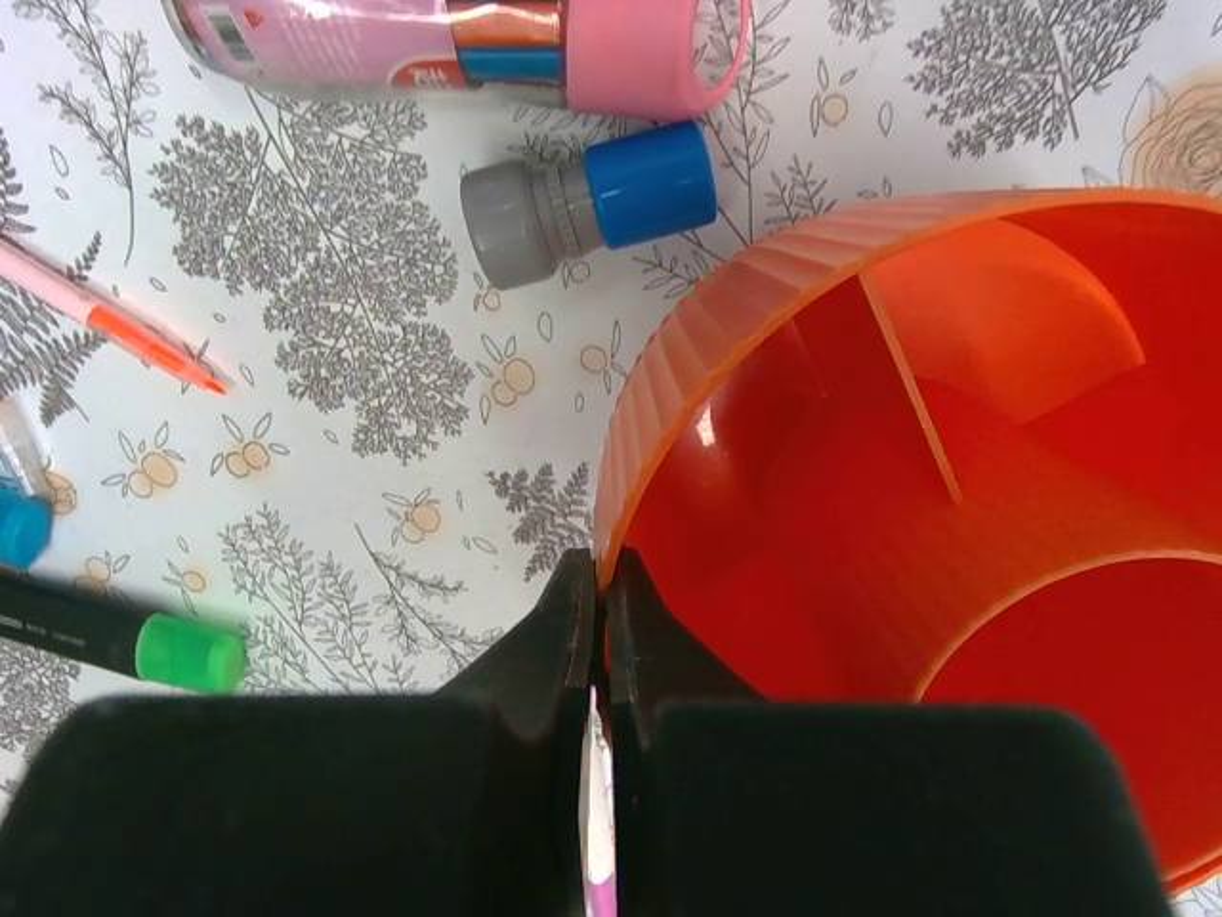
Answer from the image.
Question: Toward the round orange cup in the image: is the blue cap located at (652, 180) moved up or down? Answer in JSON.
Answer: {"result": "down"}

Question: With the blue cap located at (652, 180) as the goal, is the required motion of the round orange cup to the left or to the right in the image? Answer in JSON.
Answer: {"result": "left"}

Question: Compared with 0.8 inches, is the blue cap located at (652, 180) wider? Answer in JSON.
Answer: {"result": true}

